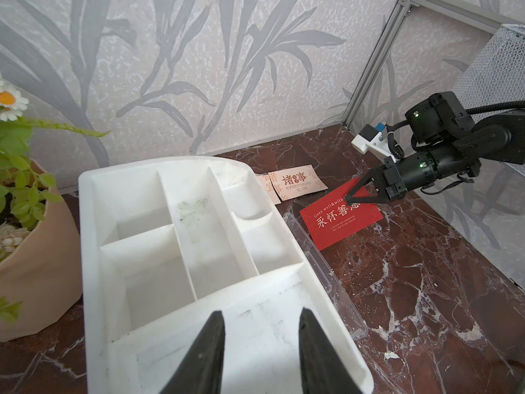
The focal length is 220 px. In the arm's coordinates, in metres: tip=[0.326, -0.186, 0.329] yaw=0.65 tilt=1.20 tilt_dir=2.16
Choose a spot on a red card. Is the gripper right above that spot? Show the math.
Red card: at (333, 219)
Where the gripper would land: (238, 359)
Gap right in the image ≈ 0.200 m
Gap up in the image ≈ 0.252 m
Image right, in the arm's axes = (cos(yaw), sin(yaw)) = (cos(0.65), sin(0.65)) = (0.796, 0.605)
Image up, in the arm's axes = (-sin(yaw), cos(yaw)) = (-0.605, 0.796)
Move = gap right · image right + gap up · image up = 0.200 · (0.796, 0.605) + 0.252 · (-0.605, 0.796) = (0.007, 0.322) m
Goal = tip + move = (0.326, -0.186) + (0.007, 0.322) = (0.333, 0.136) m
Distance to move = √(0.007² + 0.322²) = 0.322 m
Lined up (within 0.02 m)? 0.322 ≥ 0.02, so no
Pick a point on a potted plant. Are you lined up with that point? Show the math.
Potted plant: at (14, 259)
Where the gripper would land: (238, 359)
Gap right in the image ≈ -0.227 m
Gap up in the image ≈ 0.075 m
Image right, in the arm's axes = (cos(yaw), sin(yaw)) = (cos(0.65), sin(0.65)) = (0.796, 0.605)
Image up, in the arm's axes = (-sin(yaw), cos(yaw)) = (-0.605, 0.796)
Move = gap right · image right + gap up · image up = -0.227 · (0.796, 0.605) + 0.075 · (-0.605, 0.796) = (-0.226, -0.078) m
Goal = tip + move = (0.326, -0.186) + (-0.226, -0.078) = (0.100, -0.264) m
Distance to move = √((-0.226)² + (-0.078)²) = 0.239 m
Lined up (within 0.02 m)? 0.239 ≥ 0.02, so no
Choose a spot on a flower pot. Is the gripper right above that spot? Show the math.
Flower pot: at (36, 276)
Where the gripper would land: (238, 359)
Gap right in the image ≈ -0.230 m
Gap up in the image ≈ 0.076 m
Image right, in the arm's axes = (cos(yaw), sin(yaw)) = (cos(0.65), sin(0.65)) = (0.796, 0.605)
Image up, in the arm's axes = (-sin(yaw), cos(yaw)) = (-0.605, 0.796)
Move = gap right · image right + gap up · image up = -0.230 · (0.796, 0.605) + 0.076 · (-0.605, 0.796) = (-0.229, -0.079) m
Goal = tip + move = (0.326, -0.186) + (-0.229, -0.079) = (0.097, -0.265) m
Distance to move = √((-0.229)² + (-0.079)²) = 0.242 m
Lined up (within 0.02 m)? 0.242 ≥ 0.02, so no
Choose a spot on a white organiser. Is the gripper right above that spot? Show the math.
White organiser: at (189, 245)
Where the gripper would land: (238, 359)
Gap right in the image ≈ -0.057 m
Gap up in the image ≈ 0.090 m
Image right, in the arm's axes = (cos(yaw), sin(yaw)) = (cos(0.65), sin(0.65)) = (0.796, 0.605)
Image up, in the arm's axes = (-sin(yaw), cos(yaw)) = (-0.605, 0.796)
Move = gap right · image right + gap up · image up = -0.057 · (0.796, 0.605) + 0.090 · (-0.605, 0.796) = (-0.100, 0.037) m
Goal = tip + move = (0.326, -0.186) + (-0.100, 0.037) = (0.226, -0.149) m
Distance to move = √((-0.100)² + 0.037²) = 0.107 m
Lined up (within 0.02 m)? 0.107 ≥ 0.02, so no
